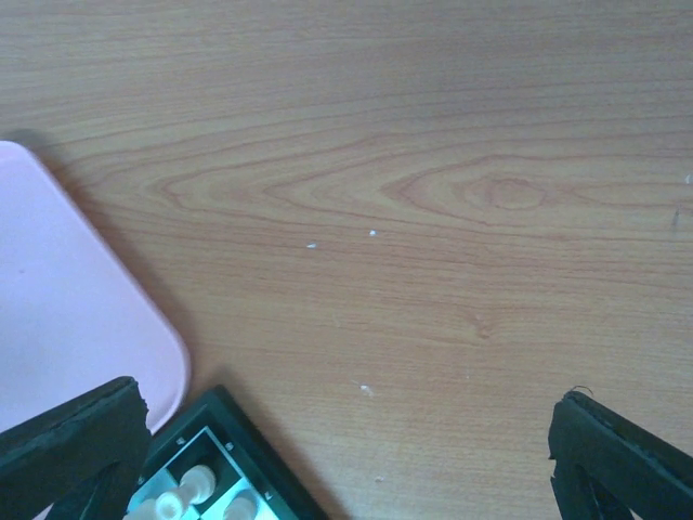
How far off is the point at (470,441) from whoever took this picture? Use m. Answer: That's 0.217m.
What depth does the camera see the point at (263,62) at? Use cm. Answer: Approximately 26.0cm.
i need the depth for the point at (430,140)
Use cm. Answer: Maybe 23.6cm.
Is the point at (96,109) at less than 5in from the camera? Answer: No.
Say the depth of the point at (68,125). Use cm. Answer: 28.1cm from the camera.
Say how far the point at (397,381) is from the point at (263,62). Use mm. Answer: I'd say 205mm.
